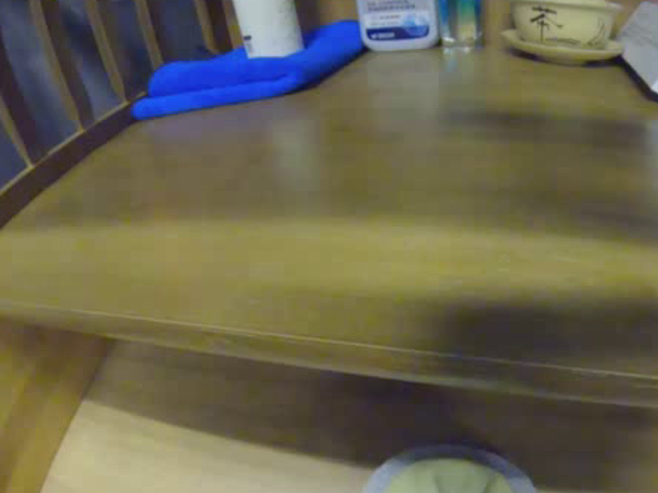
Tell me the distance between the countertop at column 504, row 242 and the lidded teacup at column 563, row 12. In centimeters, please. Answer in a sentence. The straight-line distance between the countertop at column 504, row 242 and the lidded teacup at column 563, row 12 is 24.5 centimeters.
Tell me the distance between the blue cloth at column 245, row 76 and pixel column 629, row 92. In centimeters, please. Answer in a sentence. The straight-line distance between the blue cloth at column 245, row 76 and pixel column 629, row 92 is 23.5 centimeters.
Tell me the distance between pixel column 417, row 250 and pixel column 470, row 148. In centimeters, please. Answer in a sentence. The straight-line distance between pixel column 417, row 250 and pixel column 470, row 148 is 7.4 centimeters.
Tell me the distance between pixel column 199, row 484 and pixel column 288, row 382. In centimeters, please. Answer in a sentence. The straight-line distance between pixel column 199, row 484 and pixel column 288, row 382 is 8.0 centimeters.
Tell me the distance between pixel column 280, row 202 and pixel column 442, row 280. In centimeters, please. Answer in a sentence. The straight-line distance between pixel column 280, row 202 and pixel column 442, row 280 is 7.4 centimeters.
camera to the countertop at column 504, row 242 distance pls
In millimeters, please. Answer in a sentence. The depth of the countertop at column 504, row 242 is 123 millimeters.
